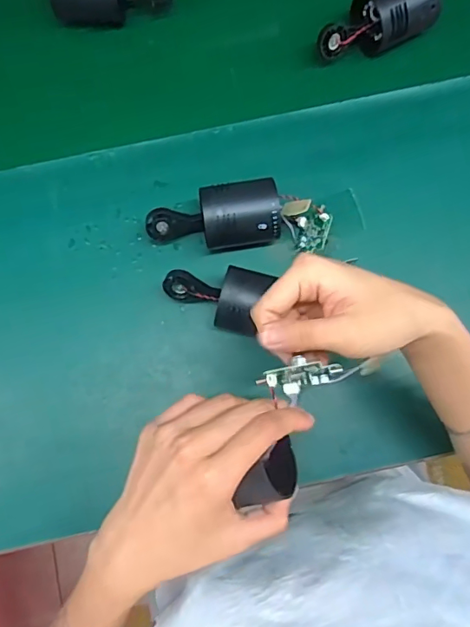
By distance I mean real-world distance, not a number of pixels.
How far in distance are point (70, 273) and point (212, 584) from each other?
0.295 m

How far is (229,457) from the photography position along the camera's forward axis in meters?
0.259

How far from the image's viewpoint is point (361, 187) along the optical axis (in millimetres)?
498

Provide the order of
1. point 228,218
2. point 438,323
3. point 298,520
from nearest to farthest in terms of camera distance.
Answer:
1. point 438,323
2. point 298,520
3. point 228,218

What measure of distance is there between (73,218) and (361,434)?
0.333m

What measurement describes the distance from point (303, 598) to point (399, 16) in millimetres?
490

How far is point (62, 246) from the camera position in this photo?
461 mm

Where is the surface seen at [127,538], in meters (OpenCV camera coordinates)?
(-0.061, 0.127, 0.273)

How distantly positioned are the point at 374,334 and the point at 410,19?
354 millimetres

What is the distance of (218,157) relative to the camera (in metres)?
0.482

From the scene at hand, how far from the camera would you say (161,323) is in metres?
0.444

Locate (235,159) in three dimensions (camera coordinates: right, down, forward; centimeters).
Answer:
(0.0, -15.3, 48.7)

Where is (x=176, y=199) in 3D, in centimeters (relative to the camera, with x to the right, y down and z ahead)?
(-5.7, -11.0, 46.7)

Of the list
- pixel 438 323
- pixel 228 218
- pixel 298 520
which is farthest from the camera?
pixel 228 218

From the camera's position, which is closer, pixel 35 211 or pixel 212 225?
pixel 212 225

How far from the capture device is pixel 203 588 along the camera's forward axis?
295 mm

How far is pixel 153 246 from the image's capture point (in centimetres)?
45.7

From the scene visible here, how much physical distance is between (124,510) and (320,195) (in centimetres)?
35.5

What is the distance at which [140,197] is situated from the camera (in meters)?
0.464

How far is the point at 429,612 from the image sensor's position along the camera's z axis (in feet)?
0.760

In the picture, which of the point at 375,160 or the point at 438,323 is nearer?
the point at 438,323

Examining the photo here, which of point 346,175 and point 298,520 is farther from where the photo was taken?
point 346,175

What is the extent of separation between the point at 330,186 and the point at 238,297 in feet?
0.598
